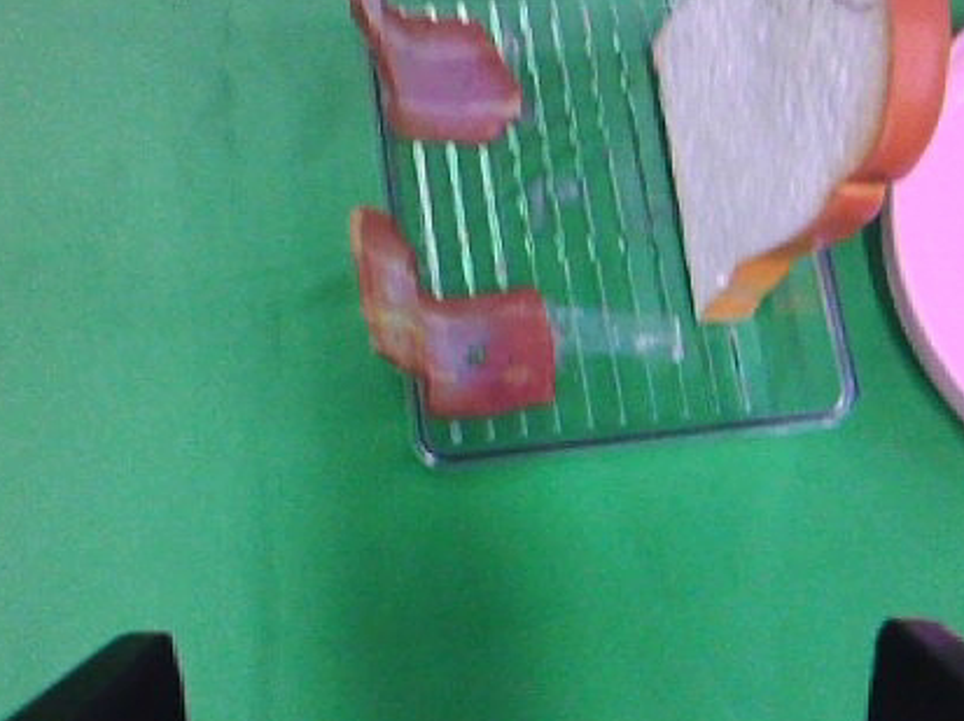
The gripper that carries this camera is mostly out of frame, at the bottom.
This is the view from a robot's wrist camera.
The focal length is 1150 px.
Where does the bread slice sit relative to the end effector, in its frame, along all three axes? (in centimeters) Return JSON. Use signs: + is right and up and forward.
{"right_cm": 8.2, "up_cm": 4.8, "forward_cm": 23.8}
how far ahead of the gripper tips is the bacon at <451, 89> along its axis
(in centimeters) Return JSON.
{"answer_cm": 32.2}
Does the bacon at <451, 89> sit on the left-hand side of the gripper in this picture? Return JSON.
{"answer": true}
